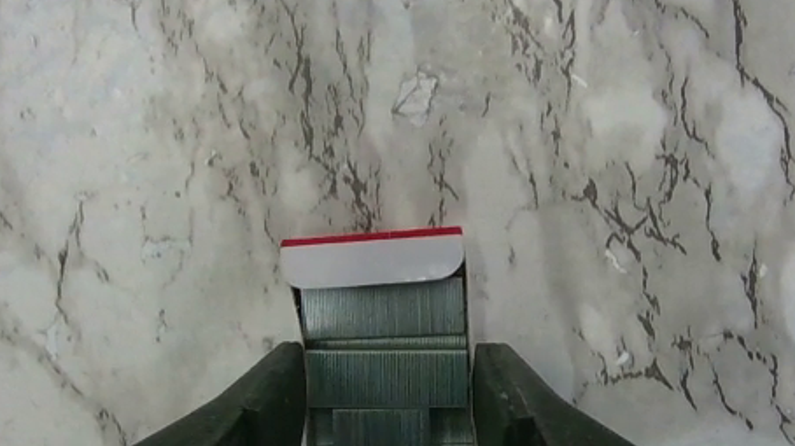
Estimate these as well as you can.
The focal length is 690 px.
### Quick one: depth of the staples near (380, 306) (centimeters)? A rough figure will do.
about 14 cm

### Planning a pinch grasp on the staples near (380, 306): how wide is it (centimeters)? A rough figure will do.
about 1 cm

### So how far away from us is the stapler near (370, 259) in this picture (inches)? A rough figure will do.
about 5 in

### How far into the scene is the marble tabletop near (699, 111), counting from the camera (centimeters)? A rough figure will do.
about 15 cm

